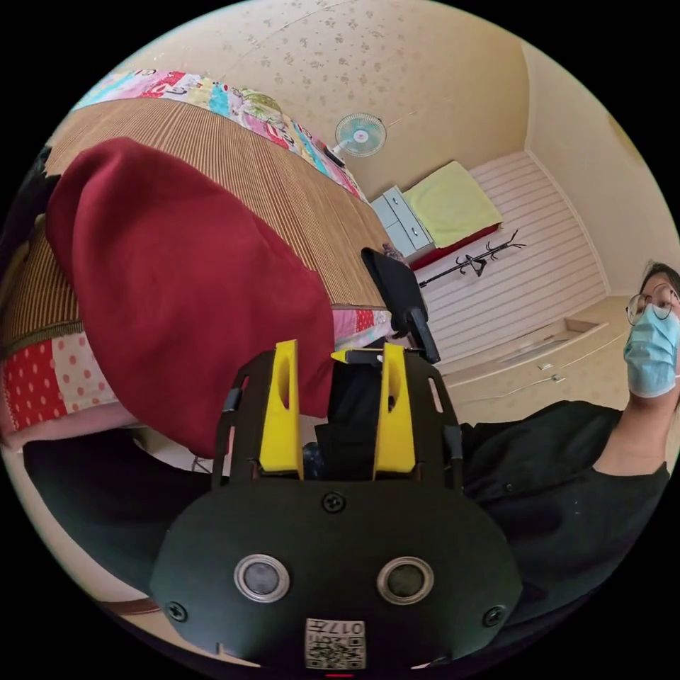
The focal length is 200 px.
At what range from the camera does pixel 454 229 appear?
3203 mm

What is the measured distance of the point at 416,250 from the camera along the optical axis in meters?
3.574

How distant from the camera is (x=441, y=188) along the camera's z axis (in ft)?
9.967

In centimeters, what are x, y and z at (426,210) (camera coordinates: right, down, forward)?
(167.3, -281.4, 334.5)

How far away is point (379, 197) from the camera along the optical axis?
3.611 m

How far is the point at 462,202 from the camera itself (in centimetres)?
292.9

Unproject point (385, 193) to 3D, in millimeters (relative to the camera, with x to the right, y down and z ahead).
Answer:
(885, -3311, 3503)

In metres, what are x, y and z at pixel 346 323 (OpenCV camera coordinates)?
(0.009, -0.097, 0.805)

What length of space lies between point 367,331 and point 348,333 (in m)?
0.157

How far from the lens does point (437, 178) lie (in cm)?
299.8

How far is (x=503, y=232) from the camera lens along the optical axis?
295.0 centimetres

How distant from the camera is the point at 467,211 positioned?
9.691 feet

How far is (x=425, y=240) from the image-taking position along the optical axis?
342.5 centimetres
